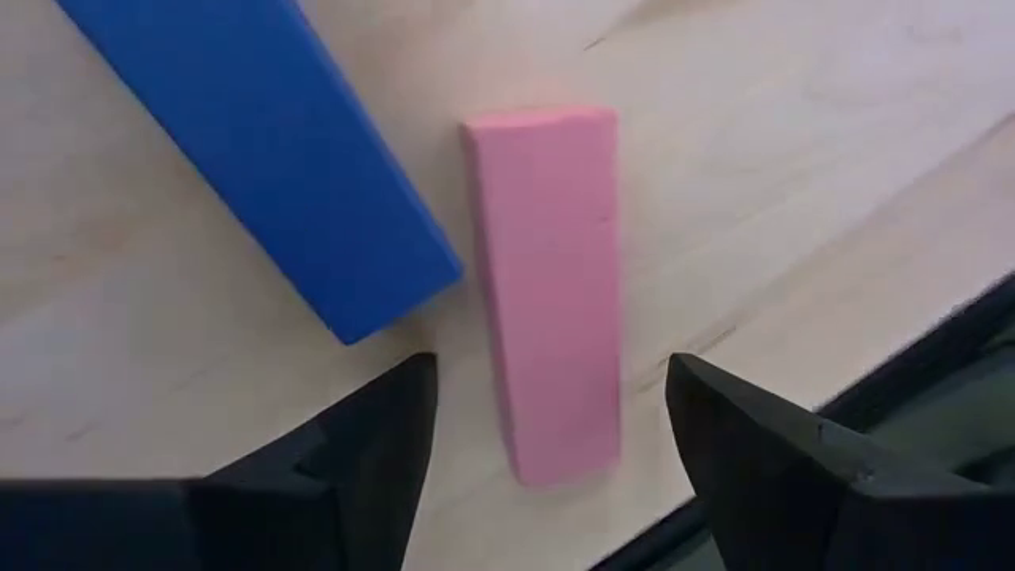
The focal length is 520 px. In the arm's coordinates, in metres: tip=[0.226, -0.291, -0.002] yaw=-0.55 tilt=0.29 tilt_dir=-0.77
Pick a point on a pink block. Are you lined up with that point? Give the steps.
Pink block: at (547, 286)
Where the gripper would land: (558, 379)
Error right in the picture ≈ -0.004 m
Error up in the picture ≈ 0.023 m
Picture right, in the arm's axes = (cos(yaw), sin(yaw)) = (cos(-0.55), sin(-0.55)) = (0.853, -0.523)
Picture up, in the arm's axes = (-sin(yaw), cos(yaw)) = (0.523, 0.853)
Move = error right × picture right + error up × picture up = -0.004 × (0.853, -0.523) + 0.023 × (0.523, 0.853) = (0.009, 0.022) m
New position = tip + move = (0.226, -0.291) + (0.009, 0.022) = (0.235, -0.269) m
Length of the move = √(0.009² + 0.022²) = 0.024 m
Lined up (within 0.02 m)? 0.024 ≥ 0.02, so no
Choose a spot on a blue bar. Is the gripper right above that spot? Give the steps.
Blue bar: at (262, 151)
Where the gripper would land: (558, 379)
Error right in the picture ≈ -0.047 m
Error up in the picture ≈ 0.051 m
Picture right, in the arm's axes = (cos(yaw), sin(yaw)) = (cos(-0.55), sin(-0.55)) = (0.853, -0.523)
Picture up, in the arm's axes = (-sin(yaw), cos(yaw)) = (0.523, 0.853)
Move = error right × picture right + error up × picture up = -0.047 × (0.853, -0.523) + 0.051 × (0.523, 0.853) = (-0.013, 0.068) m
New position = tip + move = (0.226, -0.291) + (-0.013, 0.068) = (0.213, -0.223) m
Length of the move = √((-0.013)² + 0.068²) = 0.069 m
Lined up (within 0.02 m)? 0.069 ≥ 0.02, so no
